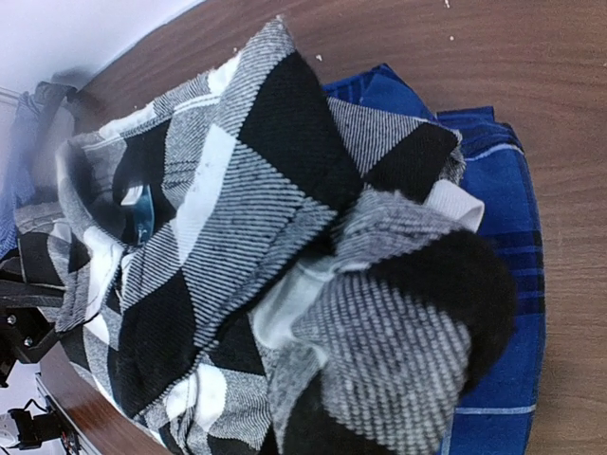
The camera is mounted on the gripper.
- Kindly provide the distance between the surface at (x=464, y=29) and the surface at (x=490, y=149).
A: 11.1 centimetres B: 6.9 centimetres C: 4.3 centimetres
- A: 11.1 centimetres
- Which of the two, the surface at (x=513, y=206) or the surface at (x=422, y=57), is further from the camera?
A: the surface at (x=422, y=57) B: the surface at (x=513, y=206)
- A: the surface at (x=422, y=57)
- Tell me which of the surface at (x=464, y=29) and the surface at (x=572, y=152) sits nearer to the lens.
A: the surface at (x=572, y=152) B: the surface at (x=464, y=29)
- A: the surface at (x=572, y=152)
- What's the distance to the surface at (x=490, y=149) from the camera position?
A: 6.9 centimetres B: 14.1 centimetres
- B: 14.1 centimetres
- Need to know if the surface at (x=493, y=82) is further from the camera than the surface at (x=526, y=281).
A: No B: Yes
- B: Yes
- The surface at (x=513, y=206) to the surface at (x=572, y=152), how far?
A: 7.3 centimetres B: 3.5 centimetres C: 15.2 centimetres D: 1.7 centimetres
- A: 7.3 centimetres
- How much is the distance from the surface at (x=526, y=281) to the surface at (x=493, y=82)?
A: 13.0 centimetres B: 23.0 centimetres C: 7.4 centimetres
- A: 13.0 centimetres
